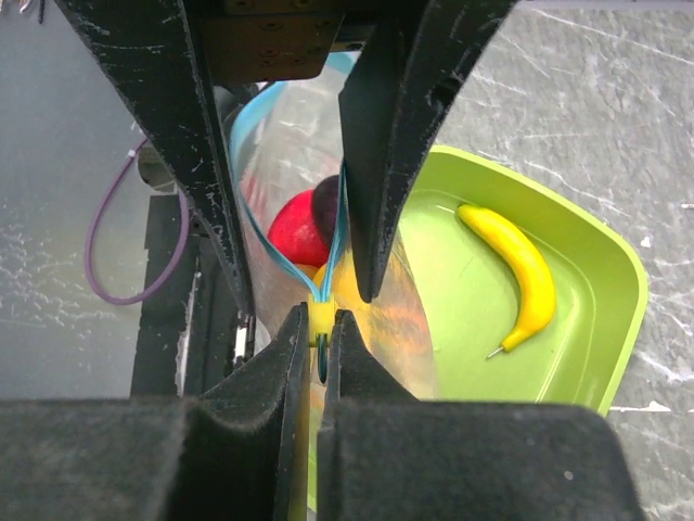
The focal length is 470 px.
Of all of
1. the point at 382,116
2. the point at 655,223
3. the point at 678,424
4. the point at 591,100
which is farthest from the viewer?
the point at 591,100

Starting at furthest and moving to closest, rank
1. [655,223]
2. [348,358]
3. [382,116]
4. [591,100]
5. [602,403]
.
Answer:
[591,100]
[655,223]
[602,403]
[382,116]
[348,358]

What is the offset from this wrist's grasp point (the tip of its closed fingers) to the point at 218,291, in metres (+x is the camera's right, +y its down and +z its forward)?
(-0.135, 0.016, 0.368)

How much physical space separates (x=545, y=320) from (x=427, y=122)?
0.41 metres

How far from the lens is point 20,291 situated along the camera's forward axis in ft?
1.70

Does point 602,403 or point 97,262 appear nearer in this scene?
point 602,403

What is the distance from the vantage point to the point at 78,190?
1.800 ft

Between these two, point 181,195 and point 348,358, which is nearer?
point 348,358

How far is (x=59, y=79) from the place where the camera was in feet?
1.94

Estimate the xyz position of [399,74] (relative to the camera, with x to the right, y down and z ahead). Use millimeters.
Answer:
(12, -44, 111)

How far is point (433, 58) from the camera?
0.11 m

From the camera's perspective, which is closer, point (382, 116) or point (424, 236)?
point (382, 116)

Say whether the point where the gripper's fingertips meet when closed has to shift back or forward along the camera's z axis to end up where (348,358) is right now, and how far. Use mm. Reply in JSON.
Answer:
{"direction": "back", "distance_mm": 50}

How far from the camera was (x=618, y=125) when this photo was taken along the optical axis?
0.57m

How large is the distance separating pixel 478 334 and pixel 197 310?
0.30 meters

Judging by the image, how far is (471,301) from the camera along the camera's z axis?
0.51 m

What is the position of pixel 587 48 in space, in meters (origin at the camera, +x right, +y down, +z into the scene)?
(0.308, -0.272, 0.601)

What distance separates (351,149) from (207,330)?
1.288 ft

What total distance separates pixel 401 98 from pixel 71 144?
1.902 ft

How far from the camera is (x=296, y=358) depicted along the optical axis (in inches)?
3.90

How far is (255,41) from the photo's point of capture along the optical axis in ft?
0.43

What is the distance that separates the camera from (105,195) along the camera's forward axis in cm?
54.3

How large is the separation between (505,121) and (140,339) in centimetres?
49.1

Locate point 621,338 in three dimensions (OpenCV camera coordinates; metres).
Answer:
(0.250, 0.071, 0.428)

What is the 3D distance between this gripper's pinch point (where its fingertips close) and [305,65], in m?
0.08

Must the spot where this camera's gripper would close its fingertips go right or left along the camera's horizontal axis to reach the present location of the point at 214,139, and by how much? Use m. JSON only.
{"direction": "left", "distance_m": 0.025}

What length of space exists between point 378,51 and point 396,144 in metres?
0.03
